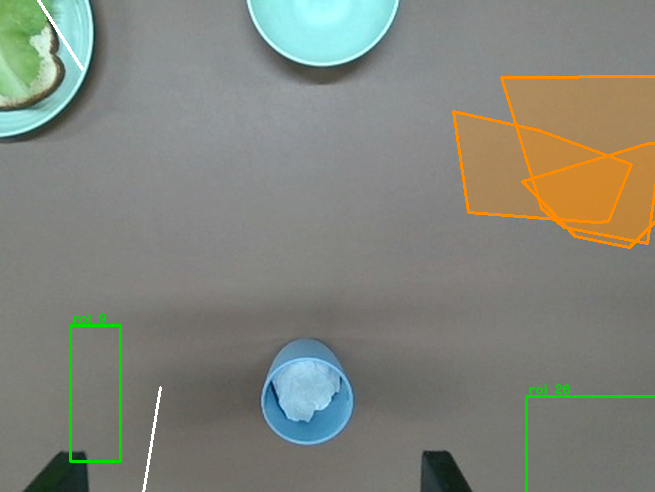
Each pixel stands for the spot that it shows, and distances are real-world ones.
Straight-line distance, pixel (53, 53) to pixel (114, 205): 153 millimeters.
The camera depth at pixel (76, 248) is 560 millimeters.
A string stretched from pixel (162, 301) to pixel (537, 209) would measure 396 millimeters.
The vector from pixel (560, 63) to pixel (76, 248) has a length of 519 millimeters.
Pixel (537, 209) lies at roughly 591 millimeters from the camera.
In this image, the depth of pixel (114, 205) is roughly 557 millimeters.
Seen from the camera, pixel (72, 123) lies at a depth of 543 millimeters.
